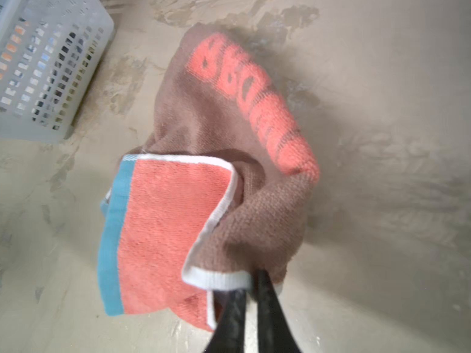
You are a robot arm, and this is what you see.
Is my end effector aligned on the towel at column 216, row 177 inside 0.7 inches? no
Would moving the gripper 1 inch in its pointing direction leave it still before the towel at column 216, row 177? yes
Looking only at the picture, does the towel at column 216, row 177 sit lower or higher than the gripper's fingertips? higher
